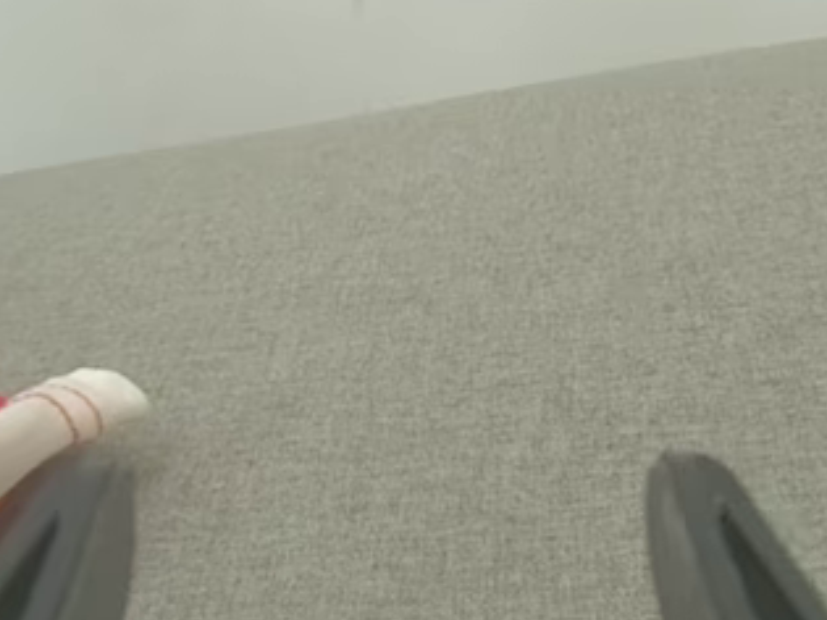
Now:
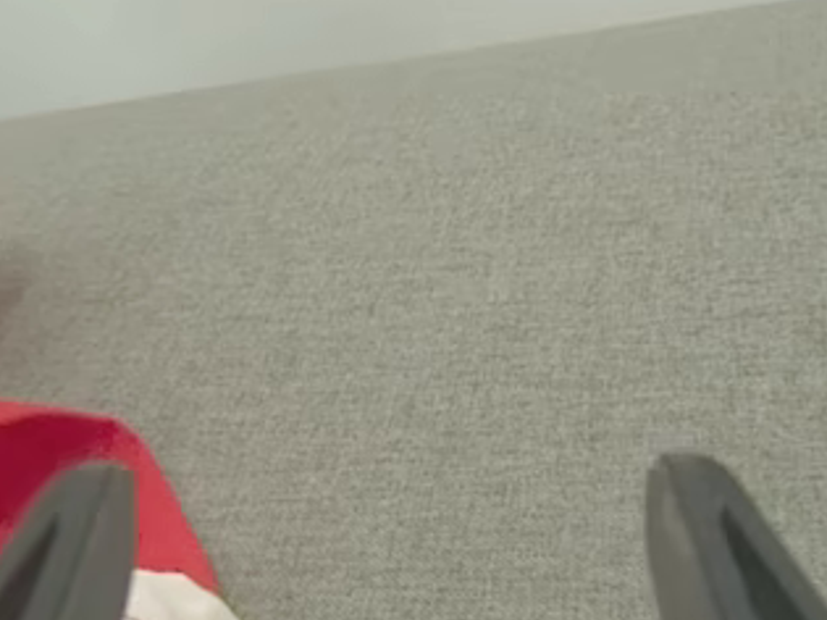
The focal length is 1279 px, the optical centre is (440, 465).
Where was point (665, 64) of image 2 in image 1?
[455, 143]
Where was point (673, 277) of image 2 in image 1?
[440, 350]
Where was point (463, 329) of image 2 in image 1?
[242, 408]
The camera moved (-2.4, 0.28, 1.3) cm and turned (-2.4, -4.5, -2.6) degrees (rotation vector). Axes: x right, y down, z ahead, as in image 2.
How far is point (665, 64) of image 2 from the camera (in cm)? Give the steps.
In image 1: (455, 143)
Lens distortion: small
With the camera's turn undone = (455, 143) rotated by (2.4, 4.5, 2.6) degrees = (573, 87)
Parallax in x = 573 - 665 = -92 px
Pixels from centre = 573 - 440 = 133 px
Depth = (focal length * move right - pixels from centre * move ahead) / parallax = (1279 * (-2.4) - 133 * 1.3) / (-92) = (-3069.6 - 172.9) / (-92) = -3242.5 / (-92) = 35.2 cm
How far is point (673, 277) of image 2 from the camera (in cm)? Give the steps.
In image 1: (440, 350)
Lens distortion: small
With the camera's turn undone = (440, 350) rotated by (2.4, 4.5, 2.6) degrees = (547, 298)
Parallax in x = 547 - 673 = -126 px
Pixels from centre = 547 - 440 = 107 px
Depth = (focal length * move right - pixels from centre * move ahead) / parallax = (1279 * (-2.4) - 107 * 1.3) / (-126) = (-3069.6 - 139.1) / (-126) = -3208.7 / (-126) = 25.5 cm
